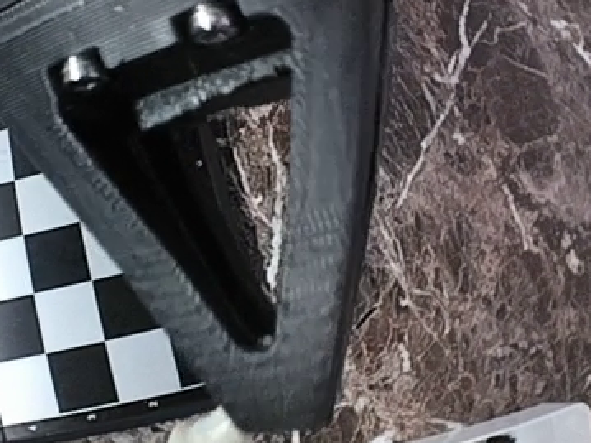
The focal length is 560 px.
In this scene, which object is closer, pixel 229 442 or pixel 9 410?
pixel 229 442

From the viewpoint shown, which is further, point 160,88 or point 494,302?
point 494,302

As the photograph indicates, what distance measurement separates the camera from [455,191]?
0.33 m

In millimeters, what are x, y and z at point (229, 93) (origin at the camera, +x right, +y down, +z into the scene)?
(-11, -21, 91)

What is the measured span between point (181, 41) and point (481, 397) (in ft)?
0.95

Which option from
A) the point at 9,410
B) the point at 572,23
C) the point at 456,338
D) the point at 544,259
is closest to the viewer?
the point at 9,410

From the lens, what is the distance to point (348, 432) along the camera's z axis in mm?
290

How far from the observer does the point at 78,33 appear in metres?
0.07

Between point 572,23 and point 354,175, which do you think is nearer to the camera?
point 354,175

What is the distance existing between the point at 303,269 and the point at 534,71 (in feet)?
1.14

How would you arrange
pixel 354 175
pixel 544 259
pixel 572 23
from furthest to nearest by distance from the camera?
1. pixel 572 23
2. pixel 544 259
3. pixel 354 175

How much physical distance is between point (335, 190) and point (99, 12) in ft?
0.14

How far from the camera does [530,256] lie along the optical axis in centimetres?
33.0

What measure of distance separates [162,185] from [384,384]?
0.24m

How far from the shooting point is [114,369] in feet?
0.86

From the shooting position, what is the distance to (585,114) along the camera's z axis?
0.36m

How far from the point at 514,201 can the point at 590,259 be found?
0.220 feet

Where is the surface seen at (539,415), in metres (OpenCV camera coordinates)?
(0.135, 0.104, 0.278)

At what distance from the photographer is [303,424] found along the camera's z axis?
0.09 m

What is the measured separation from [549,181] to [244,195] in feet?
0.65

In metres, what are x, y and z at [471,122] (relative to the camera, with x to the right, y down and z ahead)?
(0.113, -0.061, 0.345)

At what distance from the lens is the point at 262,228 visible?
12.11 inches

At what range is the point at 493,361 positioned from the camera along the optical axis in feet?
1.02
